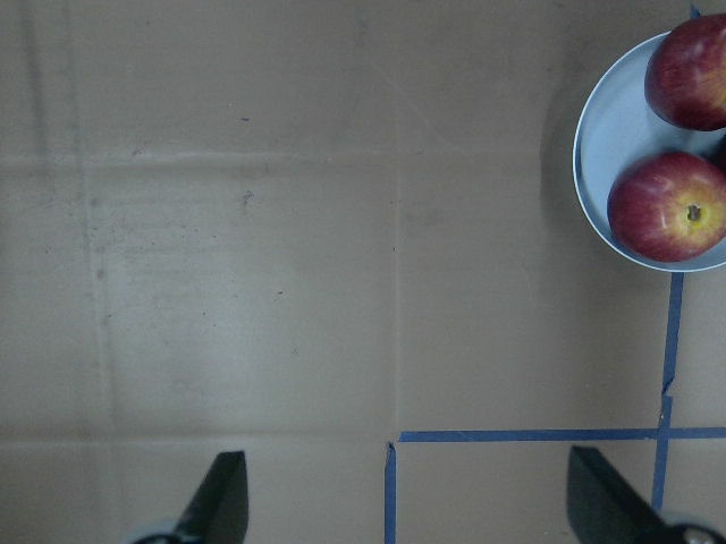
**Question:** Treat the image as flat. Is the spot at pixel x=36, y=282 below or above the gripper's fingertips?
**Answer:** above

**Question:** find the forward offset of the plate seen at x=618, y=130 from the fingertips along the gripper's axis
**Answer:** roughly 26.8 cm

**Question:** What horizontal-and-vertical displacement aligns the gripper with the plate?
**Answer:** right by 18.3 cm; up by 14.2 cm

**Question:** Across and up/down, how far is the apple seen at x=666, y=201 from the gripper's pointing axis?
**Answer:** right by 19.0 cm; up by 8.6 cm

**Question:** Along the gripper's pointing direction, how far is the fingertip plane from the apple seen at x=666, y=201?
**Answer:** roughly 20.7 cm

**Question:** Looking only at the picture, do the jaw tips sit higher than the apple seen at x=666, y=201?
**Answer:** no

